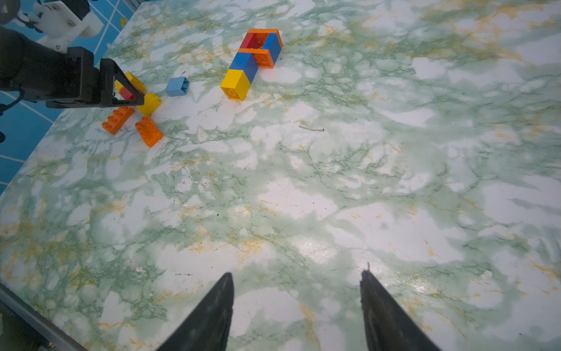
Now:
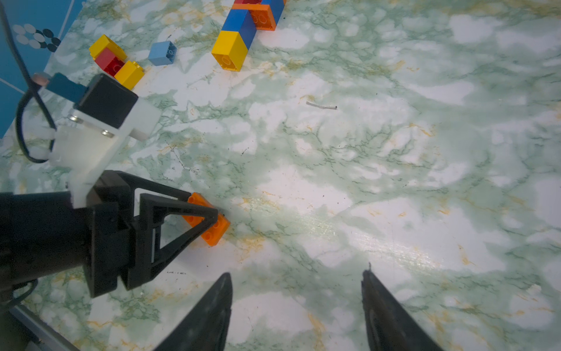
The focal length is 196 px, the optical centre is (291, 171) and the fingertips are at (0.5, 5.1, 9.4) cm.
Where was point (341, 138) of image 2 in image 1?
[328, 154]
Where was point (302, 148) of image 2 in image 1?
[296, 163]
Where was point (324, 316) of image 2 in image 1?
[314, 307]
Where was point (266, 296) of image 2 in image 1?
[264, 292]
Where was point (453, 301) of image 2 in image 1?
[422, 288]
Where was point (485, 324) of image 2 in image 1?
[449, 306]
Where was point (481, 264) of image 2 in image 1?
[443, 256]
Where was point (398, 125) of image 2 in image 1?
[374, 144]
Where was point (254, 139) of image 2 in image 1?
[255, 156]
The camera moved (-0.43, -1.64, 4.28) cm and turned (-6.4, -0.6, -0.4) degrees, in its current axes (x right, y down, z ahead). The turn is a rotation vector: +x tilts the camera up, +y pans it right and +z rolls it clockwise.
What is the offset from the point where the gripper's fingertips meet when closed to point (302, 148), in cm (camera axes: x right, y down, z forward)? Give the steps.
Match in image 1: (296, 163)
Lens distortion: small
With the camera's turn undone = (296, 163) rotated by (6.4, 0.6, 0.4) degrees = (298, 141)
Disparity in y = 141 - 148 = -7 px, too small to triangulate
Depth ≈ 24.7 cm
Right of the camera ≈ 1.5 cm
Down from the camera ≈ -2.8 cm
Offset = (right, down, depth) - fingertips = (1.5, -2.8, 24.7) - (0.5, 5.1, 9.4) = (1.0, -7.9, 15.3) cm
Would the fingertips close on that exact spot? no
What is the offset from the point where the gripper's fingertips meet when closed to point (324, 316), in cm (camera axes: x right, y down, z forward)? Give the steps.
Match in image 1: (314, 307)
Lens distortion: small
With the camera's turn undone = (314, 307) rotated by (6.4, 0.6, 0.4) degrees = (314, 277)
Disparity in y = 277 - 316 = -39 px
Pixels from centre = 277 - 171 = 106 px
Depth = (focal length · move down - pixels from centre · move ahead) / disparity = (196 · (-1.64) - 106 · 4.28) / (-39) = (-321.44 - 453.68) / (-39) = -775.12 / (-39) = 19.9 cm
Right of the camera ≈ 3.4 cm
Down from the camera ≈ 13.8 cm
Offset = (right, down, depth) - fingertips = (3.4, 13.8, 19.9) - (0.5, 5.1, 9.4) = (2.9, 8.7, 10.5) cm
Would the fingertips close on that exact spot? no
